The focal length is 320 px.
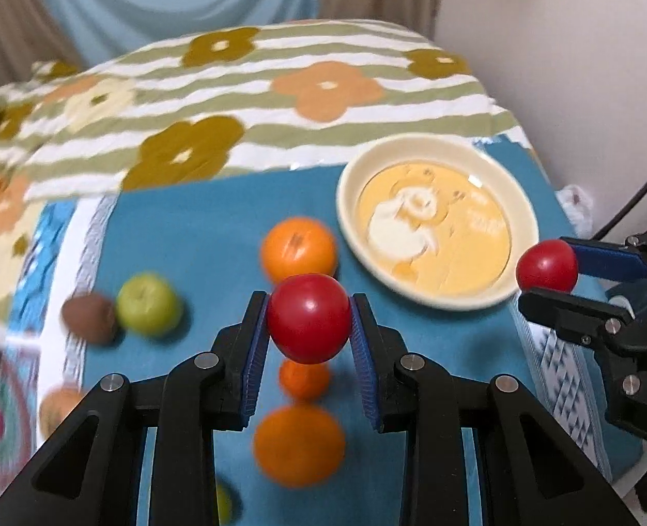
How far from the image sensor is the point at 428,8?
0.98 meters

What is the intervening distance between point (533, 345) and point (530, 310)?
0.17m

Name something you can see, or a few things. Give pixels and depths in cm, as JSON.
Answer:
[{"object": "round red tomato", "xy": [310, 318], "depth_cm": 10.3}, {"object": "large orange", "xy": [299, 251], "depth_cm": 23.0}, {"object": "kiwi", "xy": [89, 326], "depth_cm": 20.7}, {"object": "green apple", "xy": [150, 305], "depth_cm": 20.7}]

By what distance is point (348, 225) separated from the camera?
254 mm

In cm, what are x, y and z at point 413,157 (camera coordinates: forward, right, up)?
(32.7, 10.0, 11.4)

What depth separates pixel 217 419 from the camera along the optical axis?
0.07 meters

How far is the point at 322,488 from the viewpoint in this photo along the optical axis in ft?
0.61

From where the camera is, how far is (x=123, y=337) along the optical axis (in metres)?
0.23

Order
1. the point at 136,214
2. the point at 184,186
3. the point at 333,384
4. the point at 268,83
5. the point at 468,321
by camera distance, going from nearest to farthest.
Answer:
the point at 333,384
the point at 468,321
the point at 136,214
the point at 184,186
the point at 268,83

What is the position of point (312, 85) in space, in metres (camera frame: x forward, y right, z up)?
(0.723, -0.024, 0.450)

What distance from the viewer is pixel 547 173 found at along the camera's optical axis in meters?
0.77

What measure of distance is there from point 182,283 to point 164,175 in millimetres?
422

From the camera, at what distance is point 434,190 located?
0.31 metres

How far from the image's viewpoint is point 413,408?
70mm

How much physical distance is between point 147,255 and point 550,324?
316 mm

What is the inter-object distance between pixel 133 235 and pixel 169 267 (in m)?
0.07

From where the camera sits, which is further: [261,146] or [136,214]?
[261,146]

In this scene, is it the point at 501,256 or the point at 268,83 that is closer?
the point at 501,256
